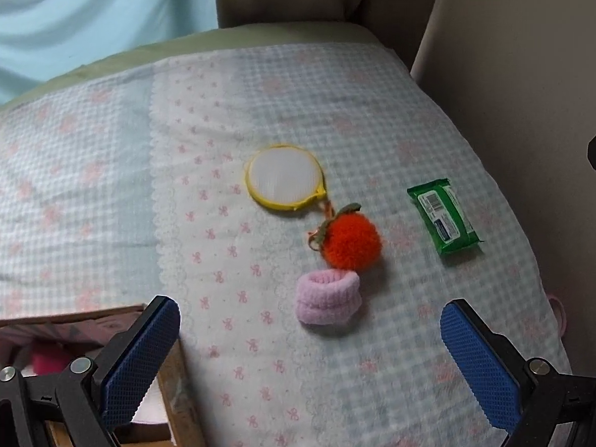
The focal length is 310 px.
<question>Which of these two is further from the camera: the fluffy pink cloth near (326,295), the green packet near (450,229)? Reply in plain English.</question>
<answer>Comparing the green packet near (450,229) and the fluffy pink cloth near (326,295), the more distant object is the green packet.</answer>
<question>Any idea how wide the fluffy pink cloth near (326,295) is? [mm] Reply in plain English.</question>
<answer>The width across the fluffy pink cloth near (326,295) works out to 73 mm.</answer>
